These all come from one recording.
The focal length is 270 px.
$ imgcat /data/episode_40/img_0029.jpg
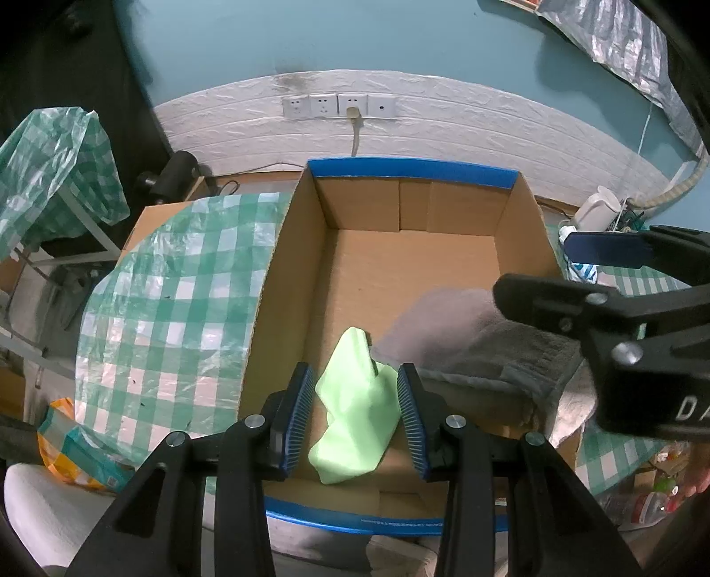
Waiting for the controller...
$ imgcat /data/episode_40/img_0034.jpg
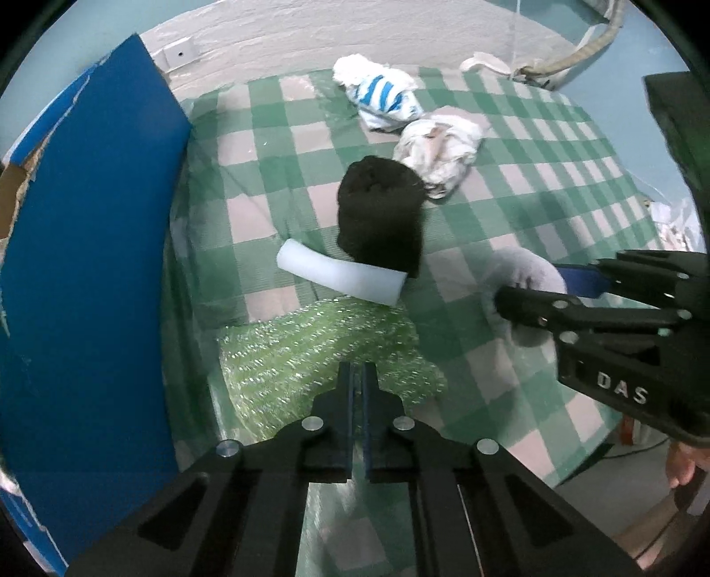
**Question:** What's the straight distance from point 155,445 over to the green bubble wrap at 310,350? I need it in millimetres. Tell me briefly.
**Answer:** Approximately 109 millimeters.

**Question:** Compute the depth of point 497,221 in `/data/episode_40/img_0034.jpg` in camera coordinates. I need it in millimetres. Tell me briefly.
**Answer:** Close to 193 millimeters.

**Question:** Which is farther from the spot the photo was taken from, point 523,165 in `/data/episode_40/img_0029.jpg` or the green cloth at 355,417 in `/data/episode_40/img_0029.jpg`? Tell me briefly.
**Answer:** That would be point 523,165 in `/data/episode_40/img_0029.jpg`.

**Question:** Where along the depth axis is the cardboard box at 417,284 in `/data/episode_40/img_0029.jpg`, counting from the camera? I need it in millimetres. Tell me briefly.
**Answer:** 304 millimeters.

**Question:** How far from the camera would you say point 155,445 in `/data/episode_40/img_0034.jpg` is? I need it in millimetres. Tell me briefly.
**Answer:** About 106 millimeters.

